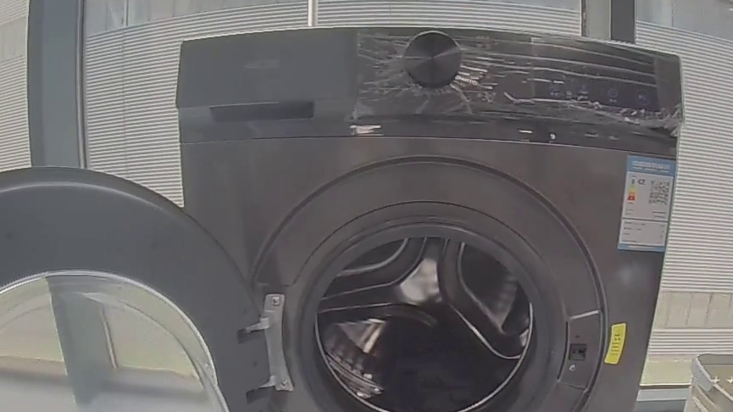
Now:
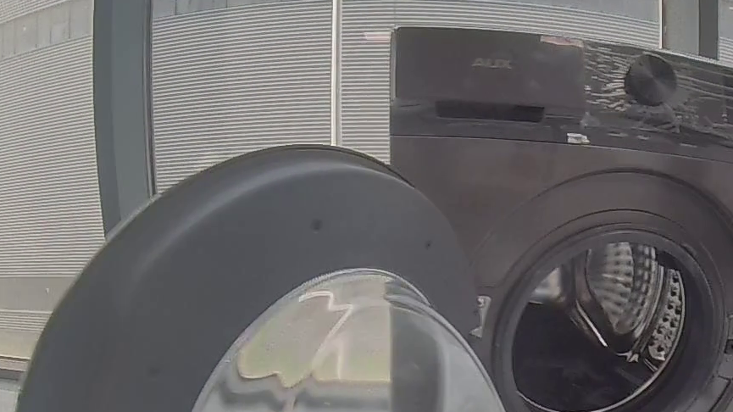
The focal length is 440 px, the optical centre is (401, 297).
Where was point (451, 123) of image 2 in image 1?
[227, 126]
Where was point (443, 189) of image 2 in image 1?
[228, 191]
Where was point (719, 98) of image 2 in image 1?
[529, 72]
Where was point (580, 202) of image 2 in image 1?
[367, 196]
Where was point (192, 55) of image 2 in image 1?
[120, 67]
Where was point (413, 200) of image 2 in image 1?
[132, 206]
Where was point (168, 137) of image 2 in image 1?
[100, 145]
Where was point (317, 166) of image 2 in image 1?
[12, 188]
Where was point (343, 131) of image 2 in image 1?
hidden
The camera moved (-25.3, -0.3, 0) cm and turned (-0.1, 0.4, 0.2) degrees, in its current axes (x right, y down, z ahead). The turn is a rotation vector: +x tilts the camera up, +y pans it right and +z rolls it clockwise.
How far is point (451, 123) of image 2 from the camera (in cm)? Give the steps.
Same point in image 1: (227, 126)
Lens distortion: too large to triangulate
Estimated depth ≈ 46.0 cm
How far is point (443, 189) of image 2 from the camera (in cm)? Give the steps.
Same point in image 1: (228, 191)
Lens distortion: too large to triangulate
Estimated depth ≈ 48.5 cm
